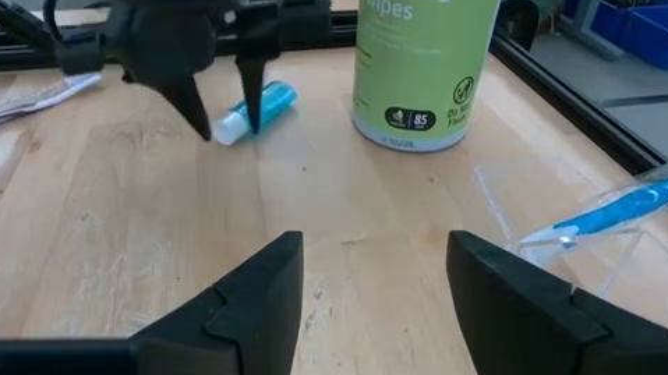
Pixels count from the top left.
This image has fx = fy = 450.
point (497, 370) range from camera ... 8.2 centimeters.
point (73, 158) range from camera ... 36.5 centimeters.
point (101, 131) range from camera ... 39.5 centimeters.
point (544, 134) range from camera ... 41.3 centimeters.
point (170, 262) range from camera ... 28.8 centimeters.
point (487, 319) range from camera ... 8.5 centimeters.
